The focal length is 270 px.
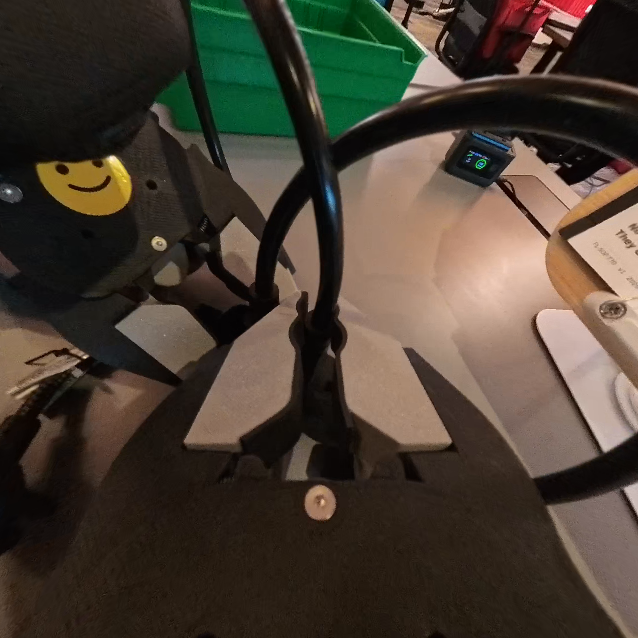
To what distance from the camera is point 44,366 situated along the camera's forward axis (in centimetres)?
15.7

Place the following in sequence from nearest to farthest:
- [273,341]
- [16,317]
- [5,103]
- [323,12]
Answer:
[5,103] < [273,341] < [16,317] < [323,12]

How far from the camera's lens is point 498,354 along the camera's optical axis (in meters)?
0.249

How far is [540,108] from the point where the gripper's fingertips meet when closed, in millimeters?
113

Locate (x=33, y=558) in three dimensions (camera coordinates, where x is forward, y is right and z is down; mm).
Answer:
(124, -132, 111)

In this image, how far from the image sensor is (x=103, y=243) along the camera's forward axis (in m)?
0.102

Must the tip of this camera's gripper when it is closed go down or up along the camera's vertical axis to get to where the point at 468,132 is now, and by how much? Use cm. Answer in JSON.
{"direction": "up", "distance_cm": 23.1}

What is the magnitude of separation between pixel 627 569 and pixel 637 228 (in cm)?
23.0

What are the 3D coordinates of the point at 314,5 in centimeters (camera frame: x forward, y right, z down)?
(38.0, -0.6, -44.5)

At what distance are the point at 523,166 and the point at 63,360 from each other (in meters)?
0.656

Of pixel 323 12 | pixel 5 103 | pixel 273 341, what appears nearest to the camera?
pixel 5 103

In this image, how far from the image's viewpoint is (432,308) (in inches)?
10.15

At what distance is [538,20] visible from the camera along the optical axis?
64.05 inches

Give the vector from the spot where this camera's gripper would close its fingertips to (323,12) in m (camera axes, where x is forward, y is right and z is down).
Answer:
(0.235, 0.006, -0.431)

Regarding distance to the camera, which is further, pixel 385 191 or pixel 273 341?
pixel 385 191

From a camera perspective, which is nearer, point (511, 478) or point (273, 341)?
point (511, 478)

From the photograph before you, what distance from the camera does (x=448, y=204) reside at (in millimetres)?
353

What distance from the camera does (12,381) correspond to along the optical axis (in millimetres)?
154

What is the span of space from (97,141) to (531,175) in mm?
610

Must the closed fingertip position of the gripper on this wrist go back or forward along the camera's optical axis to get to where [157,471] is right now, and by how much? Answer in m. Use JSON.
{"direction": "back", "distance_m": 0.095}

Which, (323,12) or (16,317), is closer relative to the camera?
(16,317)

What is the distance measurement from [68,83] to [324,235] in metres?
0.059

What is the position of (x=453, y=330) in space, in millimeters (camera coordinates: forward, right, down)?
(250, 125, 11)

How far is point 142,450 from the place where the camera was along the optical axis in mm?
62

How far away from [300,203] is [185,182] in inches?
2.56

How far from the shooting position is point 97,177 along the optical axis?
0.098 meters

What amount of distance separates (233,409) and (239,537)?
0.031m
